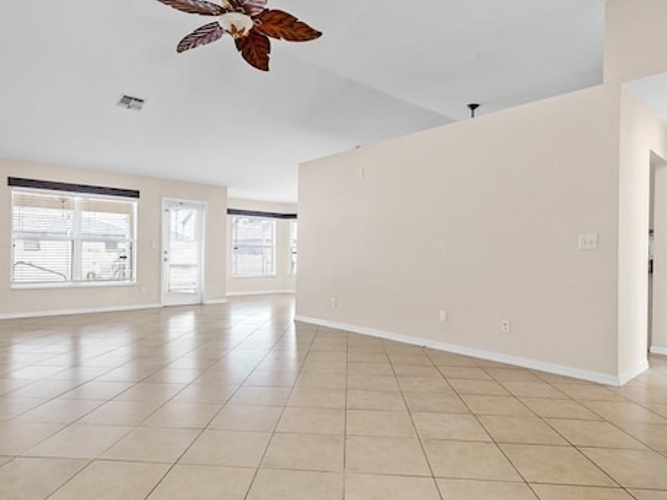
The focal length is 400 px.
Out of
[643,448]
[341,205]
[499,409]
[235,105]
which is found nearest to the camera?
[643,448]

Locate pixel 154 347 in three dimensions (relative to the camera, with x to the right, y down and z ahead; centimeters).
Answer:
(-196, 106, 422)

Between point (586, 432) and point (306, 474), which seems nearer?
point (306, 474)

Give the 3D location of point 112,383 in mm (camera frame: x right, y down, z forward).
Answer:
(-1705, 1025, 2955)

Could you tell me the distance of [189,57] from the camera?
335 centimetres

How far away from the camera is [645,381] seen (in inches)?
131

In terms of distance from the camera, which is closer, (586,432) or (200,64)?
(586,432)

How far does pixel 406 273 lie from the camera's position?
15.3 feet

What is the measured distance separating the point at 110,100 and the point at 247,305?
193 inches

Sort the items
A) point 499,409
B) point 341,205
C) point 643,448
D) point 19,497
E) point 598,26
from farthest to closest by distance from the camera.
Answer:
point 341,205 > point 598,26 > point 499,409 > point 643,448 > point 19,497

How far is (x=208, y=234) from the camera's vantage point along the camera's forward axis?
8280 millimetres

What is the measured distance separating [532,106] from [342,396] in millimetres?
2994

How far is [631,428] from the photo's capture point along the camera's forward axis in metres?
2.42

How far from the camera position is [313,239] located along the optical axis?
589 cm

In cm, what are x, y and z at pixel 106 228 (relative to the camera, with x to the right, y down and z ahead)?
(-414, -40, 702)

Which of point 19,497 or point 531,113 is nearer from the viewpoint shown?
point 19,497

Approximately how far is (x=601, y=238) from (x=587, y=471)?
1993 mm

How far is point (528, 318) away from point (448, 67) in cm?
240

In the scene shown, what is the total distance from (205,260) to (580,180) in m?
6.80

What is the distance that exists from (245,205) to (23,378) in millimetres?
7493

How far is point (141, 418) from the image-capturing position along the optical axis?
7.65ft

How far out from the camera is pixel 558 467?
1930mm

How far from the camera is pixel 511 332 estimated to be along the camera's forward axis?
149 inches
